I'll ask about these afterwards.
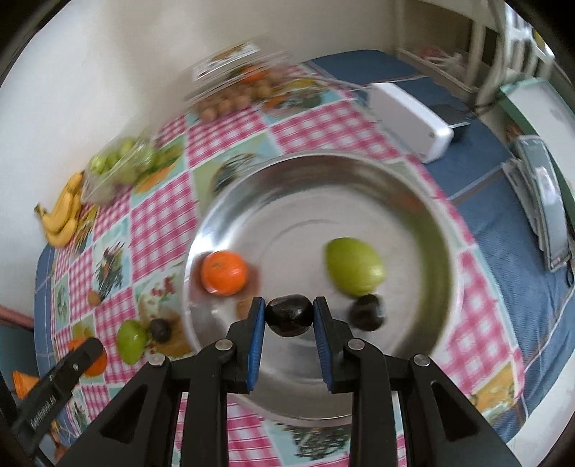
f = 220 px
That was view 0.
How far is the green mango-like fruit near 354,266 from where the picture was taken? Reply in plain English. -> 15.1 cm or so.
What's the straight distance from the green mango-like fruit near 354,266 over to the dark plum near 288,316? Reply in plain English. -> ~6.5 cm
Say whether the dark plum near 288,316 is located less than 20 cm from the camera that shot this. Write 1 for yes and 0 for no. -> 1
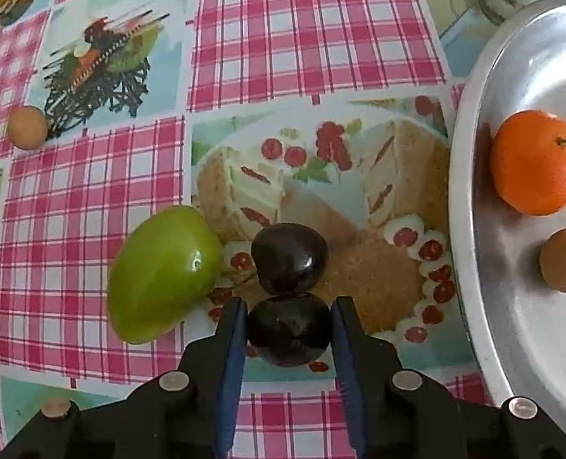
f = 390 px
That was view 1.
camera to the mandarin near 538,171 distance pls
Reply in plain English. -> Maybe 11.2 cm.
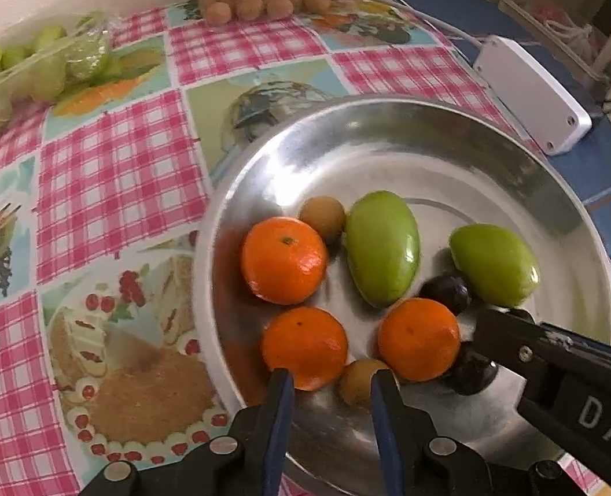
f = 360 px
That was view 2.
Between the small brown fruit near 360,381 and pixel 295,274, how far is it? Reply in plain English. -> That's roughly 5.3 cm.
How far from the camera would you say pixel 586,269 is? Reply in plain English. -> Roughly 16.8 cm.
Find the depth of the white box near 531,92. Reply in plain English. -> About 23.2 cm.
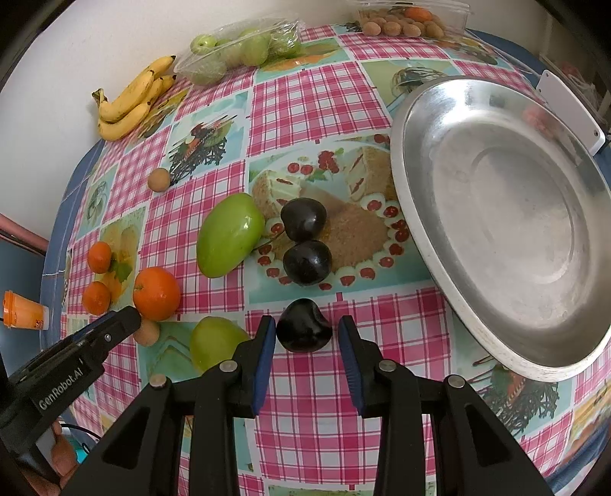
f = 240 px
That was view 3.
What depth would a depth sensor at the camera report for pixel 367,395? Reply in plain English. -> About 6.7 cm.
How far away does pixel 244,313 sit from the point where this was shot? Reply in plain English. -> It's about 14.5 cm away.
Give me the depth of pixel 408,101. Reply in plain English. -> Roughly 11.9 cm from the viewpoint.
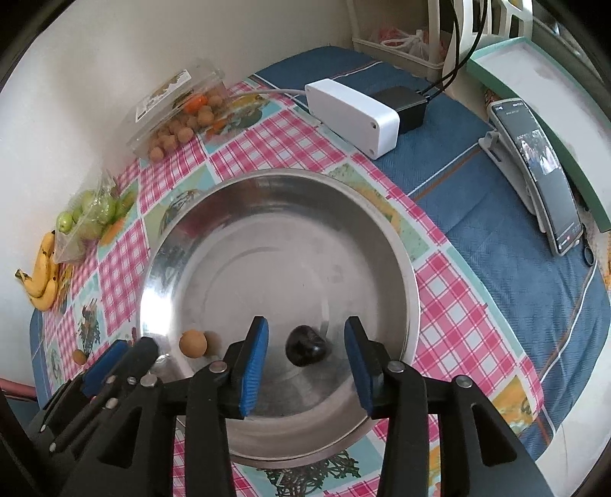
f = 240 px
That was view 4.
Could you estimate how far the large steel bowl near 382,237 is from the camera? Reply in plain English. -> The large steel bowl near 382,237 sits about 14.8 cm away.
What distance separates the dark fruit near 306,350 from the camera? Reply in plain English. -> Depth: 14.4 cm.
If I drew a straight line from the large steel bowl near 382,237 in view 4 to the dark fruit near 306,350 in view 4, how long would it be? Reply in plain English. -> About 8.8 cm, straight-line.
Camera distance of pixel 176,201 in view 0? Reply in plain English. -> It's about 26.0 cm away.
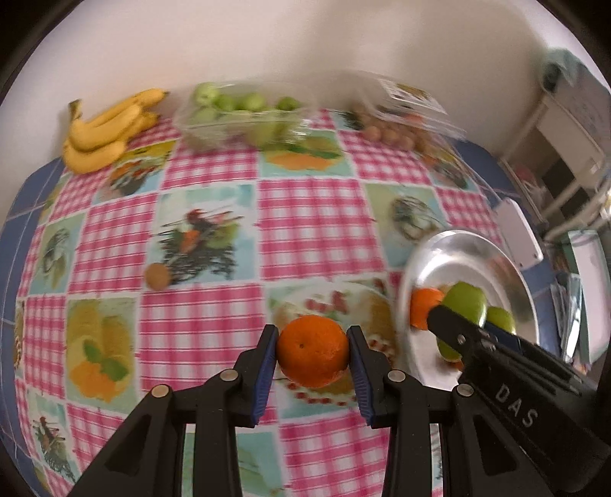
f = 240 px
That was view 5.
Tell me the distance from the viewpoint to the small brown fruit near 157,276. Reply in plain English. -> The depth is 17.4 cm.
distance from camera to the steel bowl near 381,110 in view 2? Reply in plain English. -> Looks like 20.2 cm.
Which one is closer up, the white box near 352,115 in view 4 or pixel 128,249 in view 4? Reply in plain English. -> The white box near 352,115 in view 4 is closest.
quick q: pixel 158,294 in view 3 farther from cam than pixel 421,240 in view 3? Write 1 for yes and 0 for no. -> 1
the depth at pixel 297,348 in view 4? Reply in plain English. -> It's about 14.7 cm away.
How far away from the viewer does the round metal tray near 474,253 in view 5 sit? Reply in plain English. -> 24.1 cm or so.
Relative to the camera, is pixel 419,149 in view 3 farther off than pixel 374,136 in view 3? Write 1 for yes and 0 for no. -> 0
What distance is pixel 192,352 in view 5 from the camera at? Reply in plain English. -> Roughly 17.1 cm from the viewpoint.
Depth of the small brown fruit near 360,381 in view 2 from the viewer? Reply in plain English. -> The depth is 13.9 cm.
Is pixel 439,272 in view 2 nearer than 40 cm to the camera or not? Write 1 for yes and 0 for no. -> 1
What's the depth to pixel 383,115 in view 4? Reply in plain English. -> Maybe 16.4 cm.
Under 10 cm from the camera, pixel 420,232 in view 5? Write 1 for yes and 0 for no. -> 0
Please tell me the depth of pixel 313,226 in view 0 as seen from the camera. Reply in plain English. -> 20.4 cm, roughly.
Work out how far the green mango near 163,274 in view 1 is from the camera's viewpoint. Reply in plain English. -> It's roughly 12.7 cm from the lens.
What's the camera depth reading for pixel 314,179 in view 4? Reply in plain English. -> Looks like 17.3 cm.
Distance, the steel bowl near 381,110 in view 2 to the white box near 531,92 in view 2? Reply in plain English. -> Straight line: 15.1 cm.
